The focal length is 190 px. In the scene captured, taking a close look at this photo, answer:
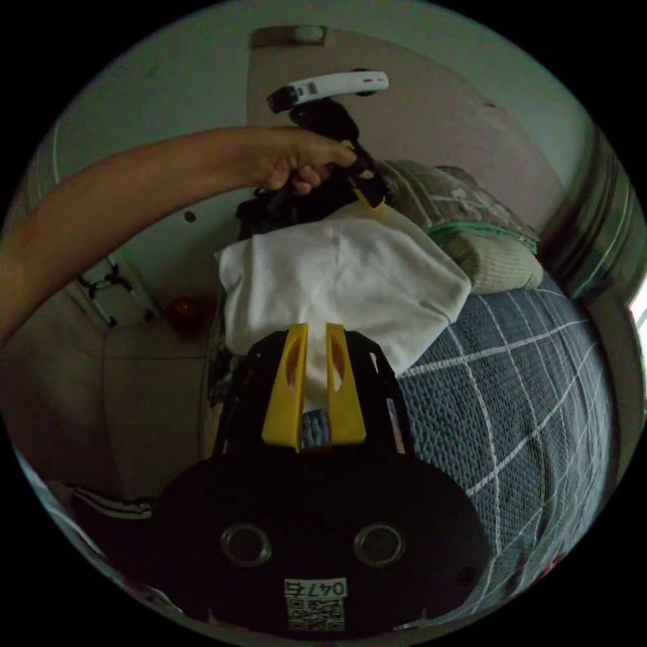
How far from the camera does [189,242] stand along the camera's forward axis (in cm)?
59.5

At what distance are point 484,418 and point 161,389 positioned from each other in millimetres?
1115

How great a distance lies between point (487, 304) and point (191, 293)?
3.720 ft

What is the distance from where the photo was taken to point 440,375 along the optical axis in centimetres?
23.8

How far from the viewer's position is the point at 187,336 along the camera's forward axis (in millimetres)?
799

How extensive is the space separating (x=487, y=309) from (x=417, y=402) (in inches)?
12.10

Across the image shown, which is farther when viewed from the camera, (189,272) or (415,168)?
(189,272)

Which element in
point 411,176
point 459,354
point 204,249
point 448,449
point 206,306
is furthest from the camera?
point 206,306

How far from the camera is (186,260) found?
649mm

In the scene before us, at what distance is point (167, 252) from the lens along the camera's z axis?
59.0 cm

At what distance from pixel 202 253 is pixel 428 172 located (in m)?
0.824

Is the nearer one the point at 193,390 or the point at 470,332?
the point at 470,332

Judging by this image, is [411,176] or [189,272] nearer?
[411,176]

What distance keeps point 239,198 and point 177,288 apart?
539mm

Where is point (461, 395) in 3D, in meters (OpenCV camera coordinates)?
(0.201, 0.098, 0.222)

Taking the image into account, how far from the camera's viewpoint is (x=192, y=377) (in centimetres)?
72.2

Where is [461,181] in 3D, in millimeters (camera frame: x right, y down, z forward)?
(371, -394, 333)

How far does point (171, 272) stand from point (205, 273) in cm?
16.8

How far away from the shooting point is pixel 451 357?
0.257m

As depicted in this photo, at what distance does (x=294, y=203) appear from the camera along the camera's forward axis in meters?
0.362

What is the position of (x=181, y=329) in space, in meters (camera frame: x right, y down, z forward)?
(-0.660, 0.008, 0.730)

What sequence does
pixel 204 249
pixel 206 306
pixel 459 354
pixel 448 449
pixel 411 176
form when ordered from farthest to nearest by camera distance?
pixel 206 306 → pixel 204 249 → pixel 411 176 → pixel 459 354 → pixel 448 449

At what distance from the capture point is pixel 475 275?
10.82 inches
